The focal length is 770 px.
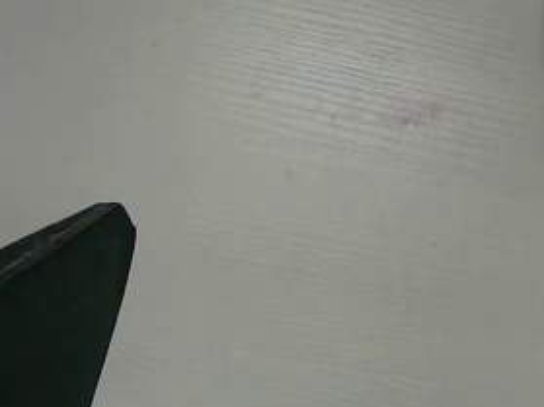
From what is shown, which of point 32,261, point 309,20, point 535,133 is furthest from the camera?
point 309,20

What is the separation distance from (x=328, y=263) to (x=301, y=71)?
0.304 ft

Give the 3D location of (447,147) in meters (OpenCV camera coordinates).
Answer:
(0.082, -0.026, 0.351)

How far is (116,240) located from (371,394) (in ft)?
0.74

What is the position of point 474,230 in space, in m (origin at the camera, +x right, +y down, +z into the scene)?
(0.094, 0.013, 0.345)

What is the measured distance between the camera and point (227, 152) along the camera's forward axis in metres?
0.37

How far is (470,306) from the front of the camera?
34.3 cm

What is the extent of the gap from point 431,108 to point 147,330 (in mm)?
167

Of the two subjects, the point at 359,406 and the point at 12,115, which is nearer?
the point at 359,406

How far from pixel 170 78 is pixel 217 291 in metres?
0.10

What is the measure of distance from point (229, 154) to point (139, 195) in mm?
46

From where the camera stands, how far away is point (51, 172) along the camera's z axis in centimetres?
38.1

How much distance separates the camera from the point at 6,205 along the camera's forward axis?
383mm

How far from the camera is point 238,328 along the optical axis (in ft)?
1.18

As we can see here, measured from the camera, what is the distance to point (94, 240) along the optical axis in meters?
0.14

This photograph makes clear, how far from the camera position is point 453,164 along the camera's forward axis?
0.35m

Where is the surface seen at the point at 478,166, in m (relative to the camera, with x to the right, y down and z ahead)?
(0.097, -0.017, 0.348)

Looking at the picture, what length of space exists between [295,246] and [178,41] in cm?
11.5

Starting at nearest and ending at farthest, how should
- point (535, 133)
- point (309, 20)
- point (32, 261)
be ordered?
point (32, 261) < point (535, 133) < point (309, 20)

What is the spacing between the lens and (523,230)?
1.121ft

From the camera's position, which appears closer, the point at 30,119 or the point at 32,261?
the point at 32,261

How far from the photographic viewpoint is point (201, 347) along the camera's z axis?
0.36m

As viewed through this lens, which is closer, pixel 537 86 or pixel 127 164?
pixel 537 86
